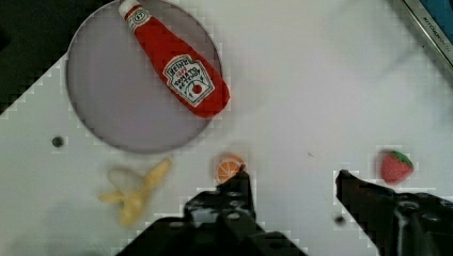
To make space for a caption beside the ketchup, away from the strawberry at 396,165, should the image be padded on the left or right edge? left
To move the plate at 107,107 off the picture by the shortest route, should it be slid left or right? left
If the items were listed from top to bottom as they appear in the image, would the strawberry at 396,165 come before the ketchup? no
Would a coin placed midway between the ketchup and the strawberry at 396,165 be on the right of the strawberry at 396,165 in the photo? no
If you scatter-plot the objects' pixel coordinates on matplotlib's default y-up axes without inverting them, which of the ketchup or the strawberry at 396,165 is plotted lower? the ketchup
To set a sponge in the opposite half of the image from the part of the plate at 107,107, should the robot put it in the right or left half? right
